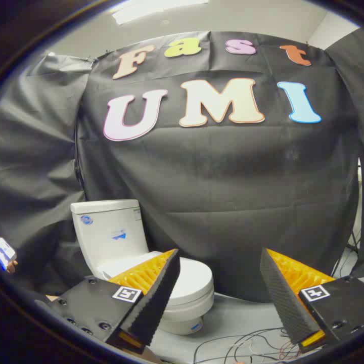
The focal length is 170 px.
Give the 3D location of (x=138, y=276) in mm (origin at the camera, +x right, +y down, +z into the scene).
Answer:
(-35, 72, 94)

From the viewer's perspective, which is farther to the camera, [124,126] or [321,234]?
[124,126]

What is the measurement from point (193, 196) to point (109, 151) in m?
0.440

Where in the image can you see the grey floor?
[228, 316]

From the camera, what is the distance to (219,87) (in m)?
0.448

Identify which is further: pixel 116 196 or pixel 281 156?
pixel 116 196

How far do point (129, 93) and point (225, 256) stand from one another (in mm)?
845

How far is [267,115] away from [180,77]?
0.364 metres

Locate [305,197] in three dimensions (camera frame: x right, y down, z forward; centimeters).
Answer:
(36.0, 5.1, 39.1)

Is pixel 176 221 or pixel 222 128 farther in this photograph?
pixel 176 221

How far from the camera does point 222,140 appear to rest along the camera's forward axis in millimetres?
466

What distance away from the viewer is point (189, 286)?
0.385 m

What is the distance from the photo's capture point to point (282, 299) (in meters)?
0.061

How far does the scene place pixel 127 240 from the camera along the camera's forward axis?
2.329ft

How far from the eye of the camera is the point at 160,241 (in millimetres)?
705

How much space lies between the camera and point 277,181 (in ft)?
1.382

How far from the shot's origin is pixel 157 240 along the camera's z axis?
0.714 m

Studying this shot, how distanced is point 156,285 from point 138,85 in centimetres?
76.5

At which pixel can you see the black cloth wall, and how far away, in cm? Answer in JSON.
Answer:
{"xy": [250, 202], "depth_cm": 46.1}
